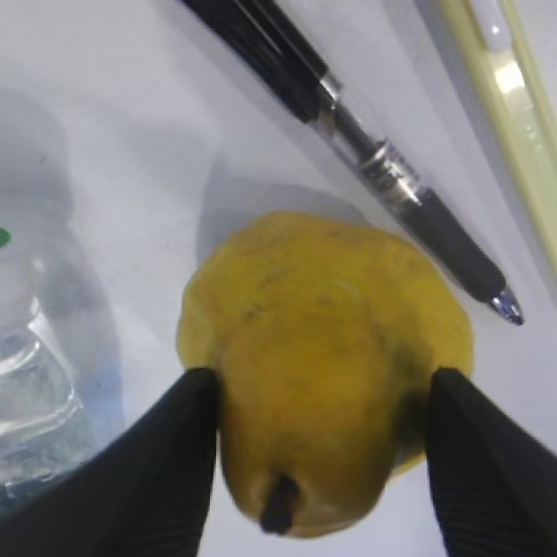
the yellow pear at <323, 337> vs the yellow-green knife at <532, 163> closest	the yellow pear
